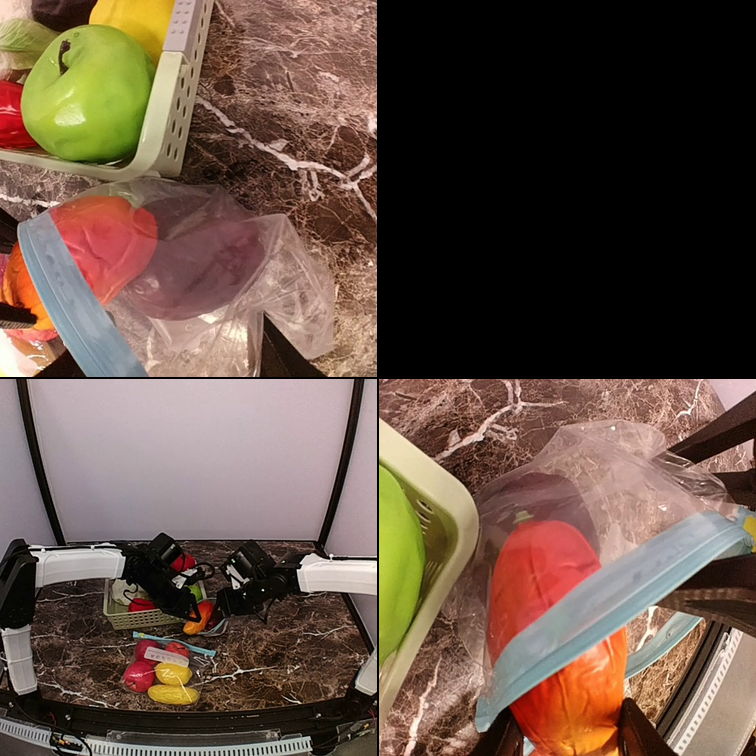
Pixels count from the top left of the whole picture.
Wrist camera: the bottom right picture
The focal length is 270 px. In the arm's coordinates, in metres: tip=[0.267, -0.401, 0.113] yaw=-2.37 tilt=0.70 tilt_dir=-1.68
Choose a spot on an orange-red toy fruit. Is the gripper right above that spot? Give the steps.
Orange-red toy fruit: at (534, 575)
Spot straight below the gripper: (571, 711)
Offset right in the picture ≈ -0.021 m
Offset up in the picture ≈ 0.052 m
Picture right, in the arm's axes = (cos(yaw), sin(yaw)) = (cos(-2.37), sin(-2.37)) = (-0.717, -0.697)
Picture up, in the arm's axes = (-sin(yaw), cos(yaw)) = (0.697, -0.717)
Move = offset right · picture right + offset up · picture up = -0.021 · (-0.717, -0.697) + 0.052 · (0.697, -0.717) = (0.051, -0.023) m
Target = tip + move = (0.267, -0.401) + (0.051, -0.023) = (0.318, -0.424) m
Length of the move = √(0.051² + (-0.023)²) = 0.056 m
Lined up (within 0.02 m)? 0.056 ≥ 0.02, so no
